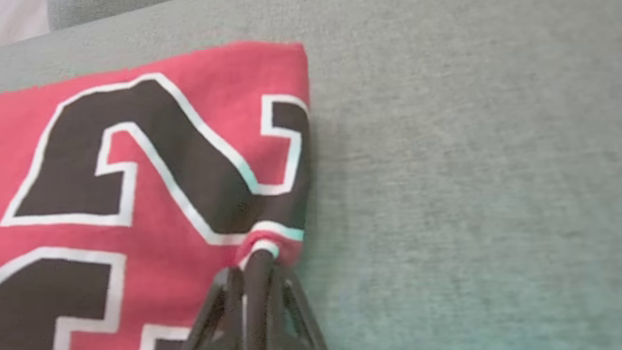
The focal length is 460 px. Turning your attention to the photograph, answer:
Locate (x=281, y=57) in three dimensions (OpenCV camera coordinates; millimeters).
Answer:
(-8, -31, 129)

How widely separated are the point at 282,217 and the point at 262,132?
2.3 centimetres

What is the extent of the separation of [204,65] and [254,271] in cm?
6.1

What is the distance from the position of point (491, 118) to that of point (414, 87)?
25mm

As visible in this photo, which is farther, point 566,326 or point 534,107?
point 534,107

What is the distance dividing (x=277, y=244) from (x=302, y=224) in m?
0.010

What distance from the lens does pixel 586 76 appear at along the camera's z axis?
0.142 meters

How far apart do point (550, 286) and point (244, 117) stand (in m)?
0.078

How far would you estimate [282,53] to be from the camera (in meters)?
0.130

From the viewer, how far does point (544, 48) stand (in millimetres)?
154

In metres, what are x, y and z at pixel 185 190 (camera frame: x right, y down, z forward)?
(-0.028, 0.003, 0.103)

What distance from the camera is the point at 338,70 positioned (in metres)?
0.163

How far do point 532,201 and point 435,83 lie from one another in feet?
0.166

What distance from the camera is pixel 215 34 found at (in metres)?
0.200

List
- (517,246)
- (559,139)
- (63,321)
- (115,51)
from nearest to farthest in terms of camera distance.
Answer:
(63,321) < (517,246) < (559,139) < (115,51)

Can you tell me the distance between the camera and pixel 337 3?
0.201 meters

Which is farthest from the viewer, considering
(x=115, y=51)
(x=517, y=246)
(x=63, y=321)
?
(x=115, y=51)

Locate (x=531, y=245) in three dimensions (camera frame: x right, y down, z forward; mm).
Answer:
(47, 16, 106)

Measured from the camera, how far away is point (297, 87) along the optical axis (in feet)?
0.413

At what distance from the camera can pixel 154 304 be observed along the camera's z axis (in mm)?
89

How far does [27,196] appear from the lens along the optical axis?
0.100m

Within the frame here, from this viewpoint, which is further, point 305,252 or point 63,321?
point 305,252
